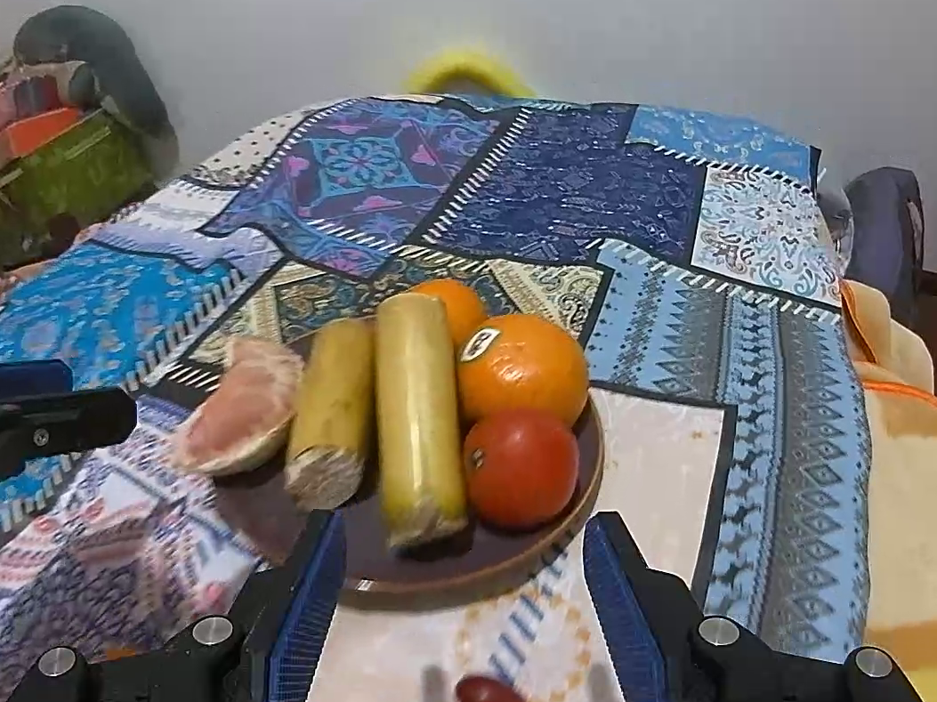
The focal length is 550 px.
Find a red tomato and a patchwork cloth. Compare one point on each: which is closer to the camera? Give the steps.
Red tomato: at (519, 455), depth ≈ 21.0 cm
Patchwork cloth: at (662, 234), depth ≈ 38.9 cm
Depths: 21.0 < 38.9
Closer to the camera: red tomato
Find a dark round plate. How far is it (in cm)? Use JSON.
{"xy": [474, 563], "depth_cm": 20.9}
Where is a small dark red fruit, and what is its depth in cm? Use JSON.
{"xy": [488, 699], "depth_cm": 17.7}
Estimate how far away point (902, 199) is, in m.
0.918
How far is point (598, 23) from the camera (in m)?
1.006
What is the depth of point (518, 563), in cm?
20.7
